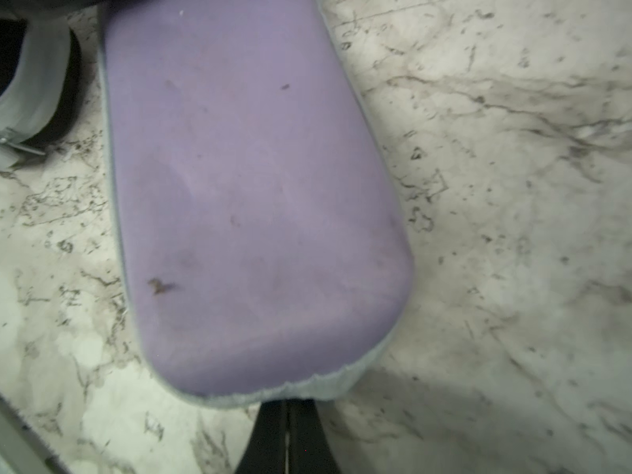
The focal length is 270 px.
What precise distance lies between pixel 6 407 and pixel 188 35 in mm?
179

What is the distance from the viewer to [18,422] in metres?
0.11

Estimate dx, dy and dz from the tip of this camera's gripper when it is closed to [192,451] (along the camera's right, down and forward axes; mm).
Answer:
(-37, 28, 3)

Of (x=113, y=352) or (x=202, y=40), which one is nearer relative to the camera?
(x=202, y=40)

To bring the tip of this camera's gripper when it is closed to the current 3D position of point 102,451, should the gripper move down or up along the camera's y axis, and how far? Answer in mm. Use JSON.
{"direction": "down", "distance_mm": 35}

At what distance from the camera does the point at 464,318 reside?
0.10 meters

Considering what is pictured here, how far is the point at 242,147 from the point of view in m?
0.08

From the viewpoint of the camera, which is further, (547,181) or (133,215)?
(547,181)

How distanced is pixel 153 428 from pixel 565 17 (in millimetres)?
227

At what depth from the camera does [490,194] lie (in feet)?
0.35

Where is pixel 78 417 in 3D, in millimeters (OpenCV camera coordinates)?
(-104, 74, 107)

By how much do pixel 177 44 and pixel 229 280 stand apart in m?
0.08

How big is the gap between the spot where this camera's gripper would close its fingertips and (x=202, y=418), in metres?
0.04

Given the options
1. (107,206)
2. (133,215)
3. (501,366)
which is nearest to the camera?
(133,215)

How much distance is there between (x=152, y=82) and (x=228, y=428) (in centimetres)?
12.1

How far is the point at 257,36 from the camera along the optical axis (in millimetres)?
89

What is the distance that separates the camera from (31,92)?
112mm

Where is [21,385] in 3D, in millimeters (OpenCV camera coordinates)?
(-140, 66, 113)

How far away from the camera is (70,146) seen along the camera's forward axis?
138mm

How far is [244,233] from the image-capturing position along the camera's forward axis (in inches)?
2.80

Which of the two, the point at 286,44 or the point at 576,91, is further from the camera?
the point at 576,91

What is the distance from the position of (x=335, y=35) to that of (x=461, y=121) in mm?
70

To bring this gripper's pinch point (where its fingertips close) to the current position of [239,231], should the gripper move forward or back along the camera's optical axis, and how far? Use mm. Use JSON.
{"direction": "back", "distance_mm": 25}

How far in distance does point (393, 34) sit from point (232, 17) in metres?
0.07

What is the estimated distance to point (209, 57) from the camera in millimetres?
88

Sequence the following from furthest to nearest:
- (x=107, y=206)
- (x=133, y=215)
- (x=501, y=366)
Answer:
(x=107, y=206) → (x=501, y=366) → (x=133, y=215)

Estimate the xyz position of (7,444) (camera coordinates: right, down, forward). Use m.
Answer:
(-0.142, 0.089, 0.110)
